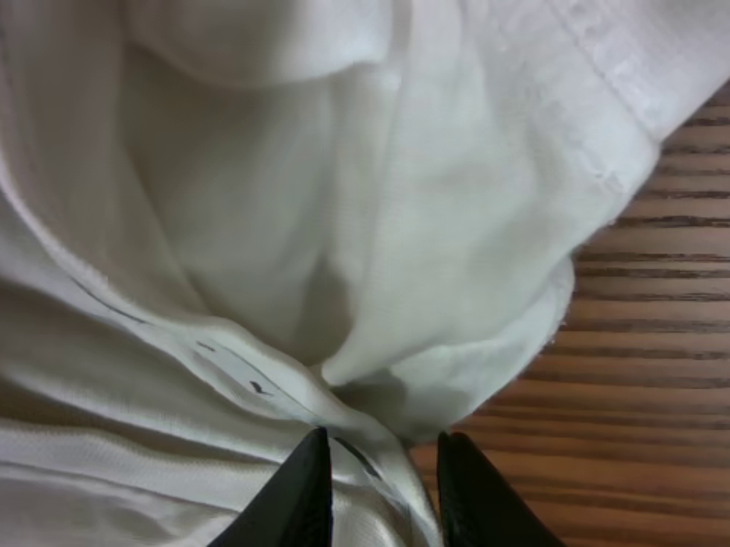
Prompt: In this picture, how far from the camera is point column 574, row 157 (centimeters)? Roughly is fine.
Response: About 8 centimeters from the camera.

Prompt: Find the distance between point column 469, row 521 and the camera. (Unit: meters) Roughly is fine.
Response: Roughly 0.07 meters.

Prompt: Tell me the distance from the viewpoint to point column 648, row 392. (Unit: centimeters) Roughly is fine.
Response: Point column 648, row 392 sits about 12 centimeters away.

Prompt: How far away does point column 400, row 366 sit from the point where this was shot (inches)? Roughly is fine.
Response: 4 inches, roughly.

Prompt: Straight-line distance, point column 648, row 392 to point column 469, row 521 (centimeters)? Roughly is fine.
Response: Best guess: 8 centimeters.

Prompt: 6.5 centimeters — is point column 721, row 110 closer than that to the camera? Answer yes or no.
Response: No.

